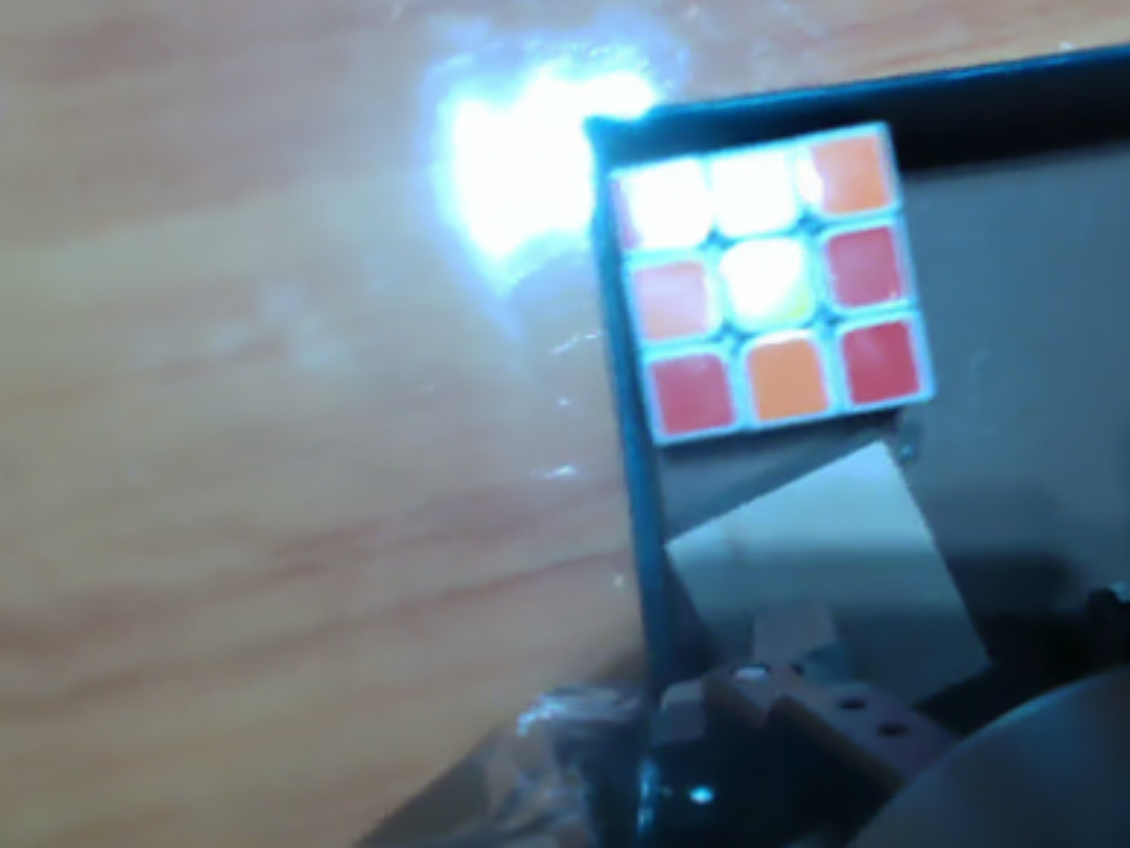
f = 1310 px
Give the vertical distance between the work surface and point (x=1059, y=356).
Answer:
Its height is 0.0 centimeters.
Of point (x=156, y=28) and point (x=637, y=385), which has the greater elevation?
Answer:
Point (x=637, y=385) is higher.
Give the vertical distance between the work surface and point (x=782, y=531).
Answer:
It's 5.3 centimeters up.
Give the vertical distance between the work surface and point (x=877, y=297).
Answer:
Its height is 6.5 centimeters.
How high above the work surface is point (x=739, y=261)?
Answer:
Its height is 6.5 centimeters.
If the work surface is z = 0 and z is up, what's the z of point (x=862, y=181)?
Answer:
It's 6.5 centimeters up.
